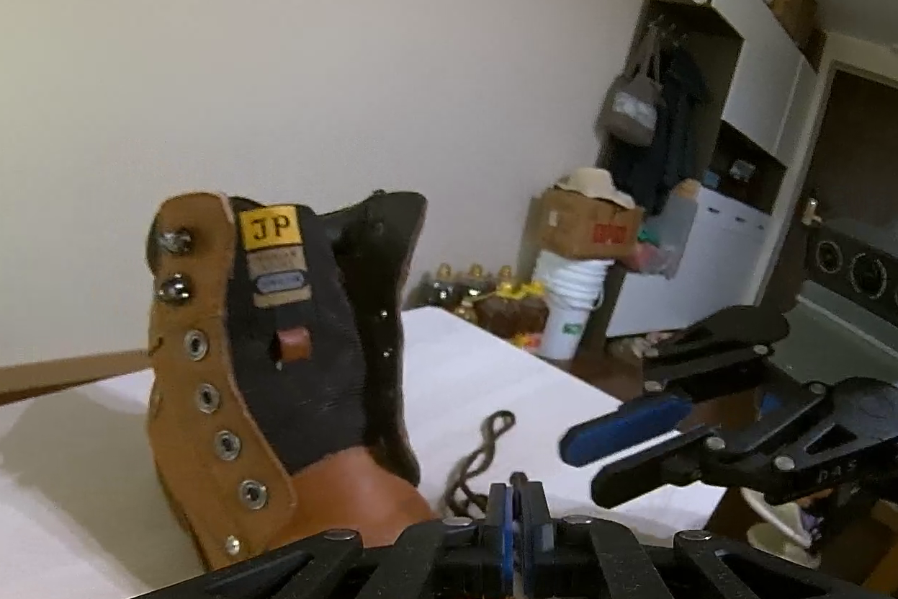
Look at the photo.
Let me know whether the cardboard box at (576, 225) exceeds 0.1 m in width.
Yes

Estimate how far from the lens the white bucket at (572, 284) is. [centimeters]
Approx. 207.8 cm

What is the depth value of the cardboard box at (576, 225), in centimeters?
Approx. 194.8 cm

